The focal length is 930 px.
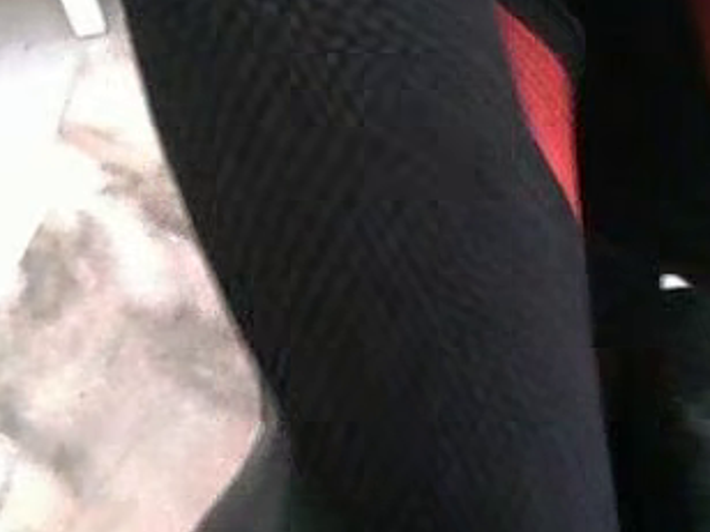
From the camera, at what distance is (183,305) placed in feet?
3.046

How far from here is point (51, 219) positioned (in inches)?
38.87

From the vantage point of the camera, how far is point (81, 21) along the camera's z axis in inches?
43.09

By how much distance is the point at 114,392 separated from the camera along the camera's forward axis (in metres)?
0.887

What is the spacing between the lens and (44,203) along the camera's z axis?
3.273ft

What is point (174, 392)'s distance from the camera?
2.896 ft

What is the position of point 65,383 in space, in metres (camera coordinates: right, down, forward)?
(-0.271, 0.112, 0.894)

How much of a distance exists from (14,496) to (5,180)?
0.347m

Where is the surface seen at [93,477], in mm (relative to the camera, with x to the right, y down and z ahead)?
(-234, 192, 846)

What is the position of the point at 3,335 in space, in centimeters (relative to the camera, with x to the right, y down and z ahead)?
(-33.8, 6.8, 92.3)

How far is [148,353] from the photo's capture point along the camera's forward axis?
904 mm

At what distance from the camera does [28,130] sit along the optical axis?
1045 millimetres

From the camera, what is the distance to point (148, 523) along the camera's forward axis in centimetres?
82.2
